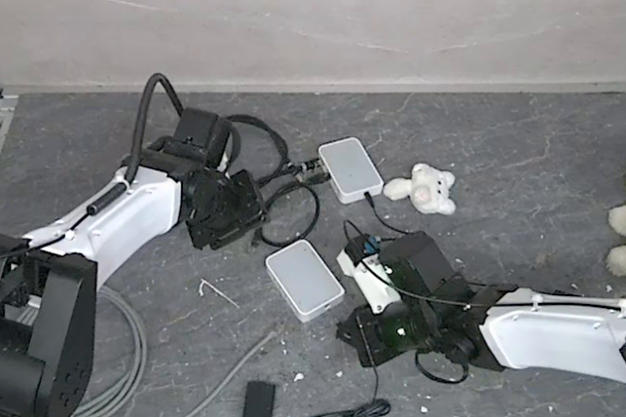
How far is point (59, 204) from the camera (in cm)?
108.9
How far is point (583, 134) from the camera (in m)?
1.182
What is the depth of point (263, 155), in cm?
114.9
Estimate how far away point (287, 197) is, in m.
1.091
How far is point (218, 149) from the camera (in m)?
0.809
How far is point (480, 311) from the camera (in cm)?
68.9
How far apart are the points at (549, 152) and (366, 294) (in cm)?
48.4
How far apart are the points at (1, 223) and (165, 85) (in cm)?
39.7
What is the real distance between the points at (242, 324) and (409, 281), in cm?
29.1
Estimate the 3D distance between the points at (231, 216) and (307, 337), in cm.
21.3
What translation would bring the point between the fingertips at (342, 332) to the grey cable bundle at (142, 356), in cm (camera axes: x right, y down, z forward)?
-25.7, 2.5, -1.8
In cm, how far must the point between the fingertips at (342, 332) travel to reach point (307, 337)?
5.0
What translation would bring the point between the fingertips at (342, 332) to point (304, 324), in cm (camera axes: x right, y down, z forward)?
-4.9, -0.4, 2.7
